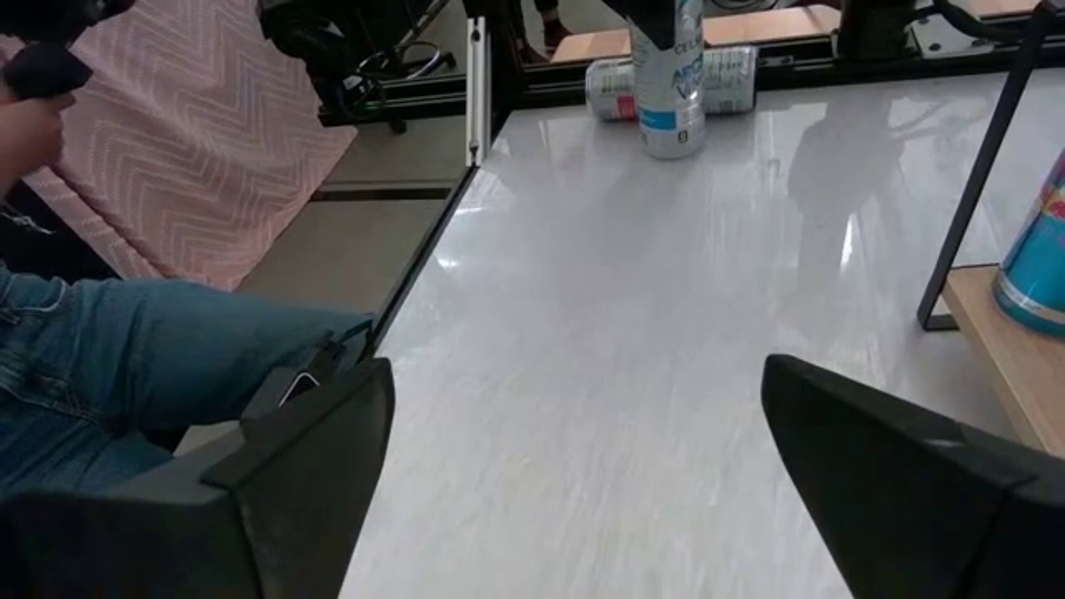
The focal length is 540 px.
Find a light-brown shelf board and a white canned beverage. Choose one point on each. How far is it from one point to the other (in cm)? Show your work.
Light-brown shelf board: at (1022, 355), depth ≈ 24.8 cm
White canned beverage: at (668, 60), depth ≈ 42.9 cm
Difference in the image plane ≈ 24.5 cm
Depth difference = 42.9 - 24.8 = 18.1 cm
Total distance = sqrt(difference in the image plane^2 + depth difference^2) = sqrt(24.5^2 + 18.1^2) = 30.5 cm
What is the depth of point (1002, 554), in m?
0.060
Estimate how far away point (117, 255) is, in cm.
162.8
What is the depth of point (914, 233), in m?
0.368
